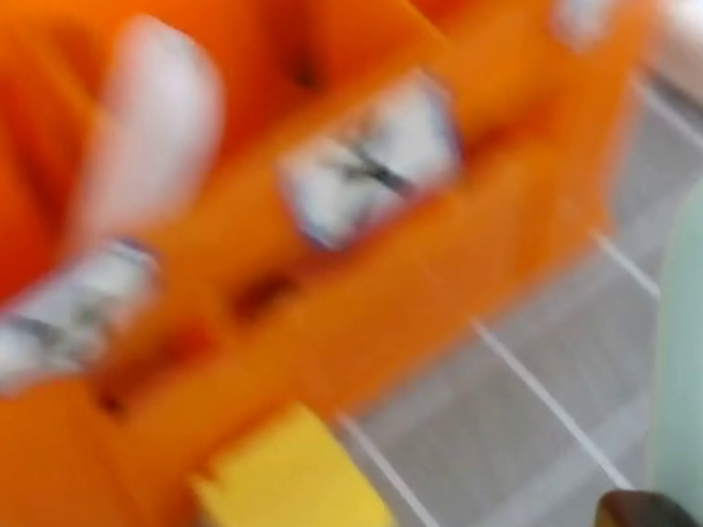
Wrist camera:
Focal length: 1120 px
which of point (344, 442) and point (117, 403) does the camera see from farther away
point (344, 442)
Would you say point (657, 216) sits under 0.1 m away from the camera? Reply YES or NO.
NO
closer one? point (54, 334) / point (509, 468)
point (54, 334)
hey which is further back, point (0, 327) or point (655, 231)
point (655, 231)
